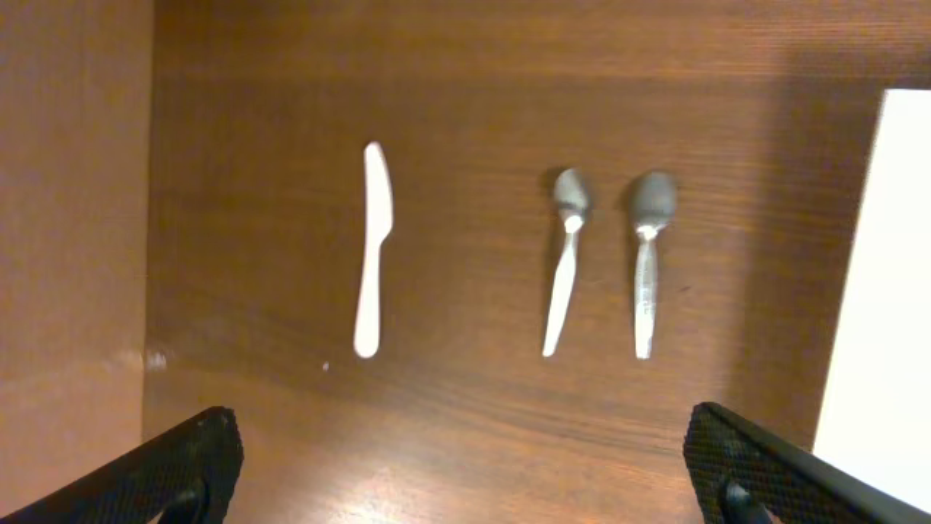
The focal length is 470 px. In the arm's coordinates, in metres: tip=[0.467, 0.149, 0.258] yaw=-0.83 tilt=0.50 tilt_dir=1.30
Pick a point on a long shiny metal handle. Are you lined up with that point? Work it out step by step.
Long shiny metal handle: at (563, 277)
Spot straight below the gripper: (566, 297)
Gap right in the picture ≈ -0.001 m
Gap up in the picture ≈ 0.015 m
Picture right, in the arm's axes = (cos(yaw), sin(yaw)) = (cos(-0.83), sin(-0.83)) = (0.675, -0.738)
Picture up, in the arm's axes = (-sin(yaw), cos(yaw)) = (0.738, 0.675)
Move = gap right * picture right + gap up * picture up = -0.001 * (0.675, -0.738) + 0.015 * (0.738, 0.675) = (0.010, 0.011) m
New position = tip + move = (0.467, 0.149) + (0.010, 0.011) = (0.477, 0.160) m
Distance to move = sqrt(0.010^2 + 0.011^2) = 0.015 m
Lined up (within 0.02 m)? 0.015 < 0.02, so yes
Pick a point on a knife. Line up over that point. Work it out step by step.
Knife: at (380, 210)
Spot straight below the gripper: (566, 297)
Gap right in the picture ≈ -0.152 m
Gap up in the picture ≈ 0.065 m
Picture right, in the arm's axes = (cos(yaw), sin(yaw)) = (cos(-0.83), sin(-0.83)) = (0.675, -0.738)
Picture up, in the arm's axes = (-sin(yaw), cos(yaw)) = (0.738, 0.675)
Move = gap right * picture right + gap up * picture up = -0.152 * (0.675, -0.738) + 0.065 * (0.738, 0.675) = (-0.055, 0.156) m
New position = tip + move = (0.467, 0.149) + (-0.055, 0.156) = (0.412, 0.305) m
Distance to move = sqrt((-0.055)^2 + 0.156^2) = 0.165 m
Already lined up (within 0.02 m)? 0.165 >= 0.02, so no
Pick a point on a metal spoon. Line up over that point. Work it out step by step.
Metal spoon: at (655, 194)
Spot straight below the gripper: (566, 297)
Gap right in the picture ≈ 0.060 m
Gap up in the picture ≈ 0.075 m
Picture right, in the arm's axes = (cos(yaw), sin(yaw)) = (cos(-0.83), sin(-0.83)) = (0.675, -0.738)
Picture up, in the arm's axes = (-sin(yaw), cos(yaw)) = (0.738, 0.675)
Move = gap right * picture right + gap up * picture up = 0.060 * (0.675, -0.738) + 0.075 * (0.738, 0.675) = (0.096, 0.006) m
New position = tip + move = (0.467, 0.149) + (0.096, 0.006) = (0.563, 0.155) m
Distance to move = sqrt(0.096^2 + 0.006^2) = 0.096 m
Already lined up (within 0.02 m)? 0.096 >= 0.02, so no
